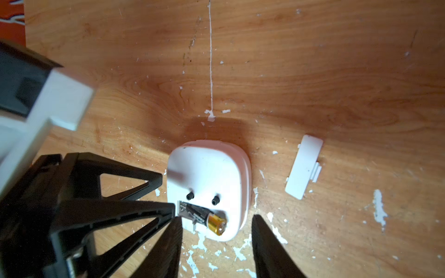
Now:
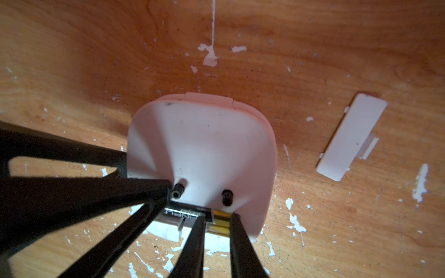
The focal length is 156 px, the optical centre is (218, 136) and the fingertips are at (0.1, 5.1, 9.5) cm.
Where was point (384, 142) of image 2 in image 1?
[334, 170]
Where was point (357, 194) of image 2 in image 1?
[324, 213]
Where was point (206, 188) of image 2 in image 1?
[205, 195]
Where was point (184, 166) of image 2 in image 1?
[193, 182]
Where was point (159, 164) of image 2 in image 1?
[181, 180]
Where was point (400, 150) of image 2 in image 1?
[350, 176]
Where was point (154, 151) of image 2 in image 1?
[179, 173]
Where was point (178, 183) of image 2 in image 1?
[190, 191]
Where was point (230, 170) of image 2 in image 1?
[217, 186]
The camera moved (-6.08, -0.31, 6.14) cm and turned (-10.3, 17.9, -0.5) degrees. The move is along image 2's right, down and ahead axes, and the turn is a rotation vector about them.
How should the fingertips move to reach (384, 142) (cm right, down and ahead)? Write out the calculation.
Match in image 1: (334, 170)
Lens distortion: small
Corrected for the turn = (334, 170) rotated by (10.3, -17.9, 0.5) degrees = (269, 139)
Shift in x = 269 - 384 = -115 px
Pixels from centre = 269 - 218 = 51 px
Depth = (focal length * move right - pixels from centre * move ahead) / shift = (156 * (-6.08) - 51 * 6.14) / (-115) = (-948.48 - 313.14) / (-115) = -1261.62 / (-115) = 11.0 cm
Right of the camera = (x - centre x) * depth / focal length = (384 - 218) * 11.0 / 156 = 11.7 cm
Down from the camera = (y - centre y) * depth / focal length = (142 - 136) * 11.0 / 156 = 0.4 cm
Offset = (right, down, depth) - fingertips = (11.7, 0.4, 11.0) - (0.1, 5.1, 9.5) = (11.6, -4.7, 1.5) cm
Would closing now pinch that exact spot? no
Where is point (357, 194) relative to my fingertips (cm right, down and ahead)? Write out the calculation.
Match in image 1: (324, 213)
Lens distortion: small
Corrected for the turn = (324, 213) rotated by (10.3, -17.9, 0.5) degrees = (259, 173)
Shift in x = 259 - 357 = -98 px
Pixels from centre = 259 - 218 = 41 px
Depth = (focal length * move right - pixels from centre * move ahead) / shift = (156 * (-6.08) - 41 * 6.14) / (-98) = (-948.48 - 251.74) / (-98) = -1200.22 / (-98) = 12.2 cm
Right of the camera ≈ 11.0 cm
Down from the camera ≈ 4.2 cm
Offset = (right, down, depth) - fingertips = (11.0, 4.2, 12.2) - (0.1, 5.1, 9.5) = (10.9, -0.9, 2.7) cm
Would closing now pinch that exact spot? no
